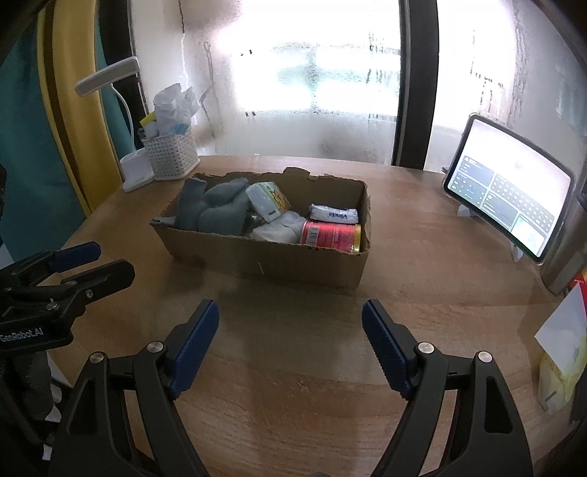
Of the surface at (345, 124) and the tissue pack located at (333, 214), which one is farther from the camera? the surface at (345, 124)
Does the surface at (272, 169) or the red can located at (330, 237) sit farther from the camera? the surface at (272, 169)
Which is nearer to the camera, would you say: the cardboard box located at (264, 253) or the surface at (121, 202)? the cardboard box located at (264, 253)
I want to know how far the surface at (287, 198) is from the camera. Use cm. 31.1 cm
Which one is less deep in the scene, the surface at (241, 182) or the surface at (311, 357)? the surface at (311, 357)
